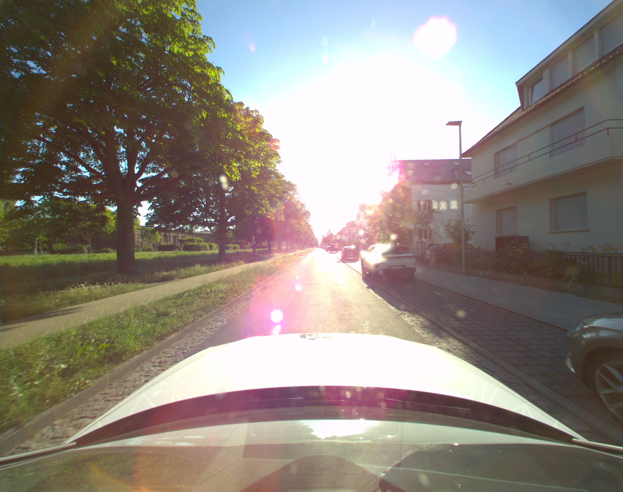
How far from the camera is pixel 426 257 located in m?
17.4

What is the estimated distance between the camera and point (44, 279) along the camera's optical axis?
32.0 ft

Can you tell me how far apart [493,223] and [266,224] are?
27764mm

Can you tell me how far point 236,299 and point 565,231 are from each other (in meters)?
12.5

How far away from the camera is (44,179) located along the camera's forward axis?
843cm

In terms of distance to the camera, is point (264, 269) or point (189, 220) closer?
point (264, 269)

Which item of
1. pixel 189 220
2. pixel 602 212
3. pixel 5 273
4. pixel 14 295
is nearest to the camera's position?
pixel 14 295

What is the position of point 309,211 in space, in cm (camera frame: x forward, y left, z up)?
(4759, 133, 662)

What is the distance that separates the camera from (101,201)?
1192 cm

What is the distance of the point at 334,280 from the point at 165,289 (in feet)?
21.5

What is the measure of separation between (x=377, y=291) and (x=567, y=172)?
317 inches

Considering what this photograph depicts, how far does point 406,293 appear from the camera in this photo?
7.56m

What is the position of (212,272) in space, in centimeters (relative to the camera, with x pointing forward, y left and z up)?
(1330, 591, -156)

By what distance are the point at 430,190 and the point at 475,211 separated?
1006cm

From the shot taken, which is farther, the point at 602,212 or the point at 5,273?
the point at 5,273

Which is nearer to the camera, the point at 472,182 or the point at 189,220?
the point at 472,182

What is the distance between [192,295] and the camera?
7047 millimetres

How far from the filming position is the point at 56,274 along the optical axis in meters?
11.3

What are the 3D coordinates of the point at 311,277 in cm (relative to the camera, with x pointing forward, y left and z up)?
(1172, 24, -164)

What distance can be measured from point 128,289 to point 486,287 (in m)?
11.8

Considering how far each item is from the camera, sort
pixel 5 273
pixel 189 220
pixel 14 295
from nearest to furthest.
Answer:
pixel 14 295, pixel 5 273, pixel 189 220

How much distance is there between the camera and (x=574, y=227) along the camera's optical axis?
8974 millimetres

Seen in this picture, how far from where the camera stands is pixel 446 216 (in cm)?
2364
